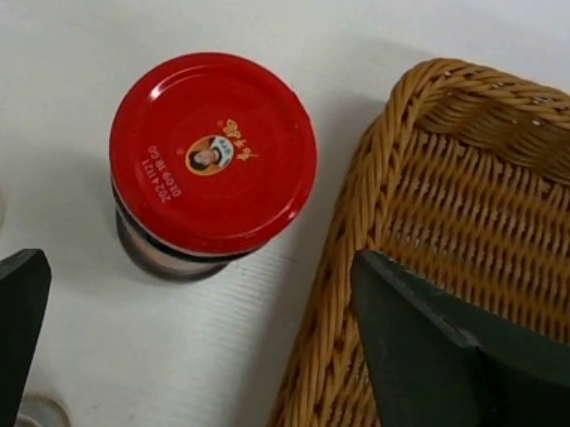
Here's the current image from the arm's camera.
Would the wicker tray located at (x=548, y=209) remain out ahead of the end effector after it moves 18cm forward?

no

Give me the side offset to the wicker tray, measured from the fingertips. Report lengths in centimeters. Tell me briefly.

19.9cm to the right or so.

